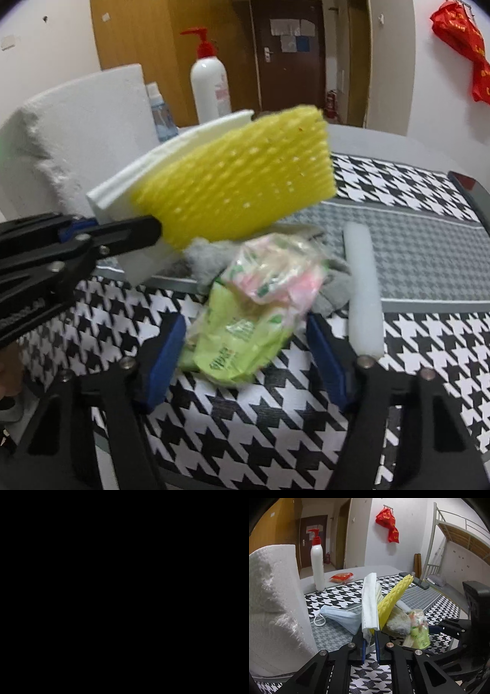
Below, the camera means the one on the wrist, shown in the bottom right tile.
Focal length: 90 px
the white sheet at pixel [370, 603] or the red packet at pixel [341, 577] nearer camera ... the white sheet
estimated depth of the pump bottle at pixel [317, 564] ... 21.5 centimetres
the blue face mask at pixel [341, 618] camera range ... 15.2 centimetres
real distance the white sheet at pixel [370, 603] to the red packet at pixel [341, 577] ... 24.5 centimetres
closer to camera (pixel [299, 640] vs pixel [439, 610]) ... pixel [299, 640]
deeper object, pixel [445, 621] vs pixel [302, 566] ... pixel [302, 566]
